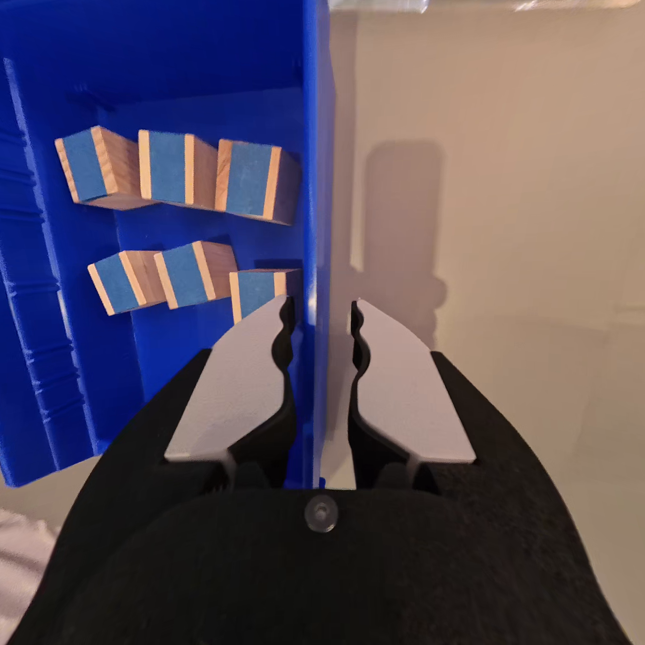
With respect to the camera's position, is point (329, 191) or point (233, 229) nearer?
point (329, 191)

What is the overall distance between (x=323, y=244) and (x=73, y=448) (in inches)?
10.20

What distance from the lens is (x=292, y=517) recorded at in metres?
0.048

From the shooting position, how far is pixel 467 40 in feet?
0.512

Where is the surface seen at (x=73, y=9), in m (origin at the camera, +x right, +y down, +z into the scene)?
(-0.121, -0.153, 0.134)

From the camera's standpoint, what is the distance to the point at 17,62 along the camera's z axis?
16.5 centimetres

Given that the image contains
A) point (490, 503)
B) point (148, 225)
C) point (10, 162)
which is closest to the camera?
point (490, 503)

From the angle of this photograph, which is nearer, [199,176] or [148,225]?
[199,176]

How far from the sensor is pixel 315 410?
0.135 meters

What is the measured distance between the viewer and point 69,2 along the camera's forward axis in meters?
0.131

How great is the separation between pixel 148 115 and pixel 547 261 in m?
0.296

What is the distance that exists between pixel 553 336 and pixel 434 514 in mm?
191

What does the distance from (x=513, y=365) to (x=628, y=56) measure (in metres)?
0.179

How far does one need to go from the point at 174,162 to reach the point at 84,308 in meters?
0.139

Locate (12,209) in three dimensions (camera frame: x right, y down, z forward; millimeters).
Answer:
(-196, -71, 173)

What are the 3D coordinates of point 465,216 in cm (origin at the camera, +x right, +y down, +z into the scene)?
(9.3, -6.8, 17.7)

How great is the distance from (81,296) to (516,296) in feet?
1.043

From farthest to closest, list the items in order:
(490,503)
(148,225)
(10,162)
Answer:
(148,225), (10,162), (490,503)

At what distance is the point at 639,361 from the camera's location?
0.577ft

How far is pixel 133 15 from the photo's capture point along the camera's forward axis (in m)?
0.136

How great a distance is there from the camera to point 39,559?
0.373 meters

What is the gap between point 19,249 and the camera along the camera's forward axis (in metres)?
0.178
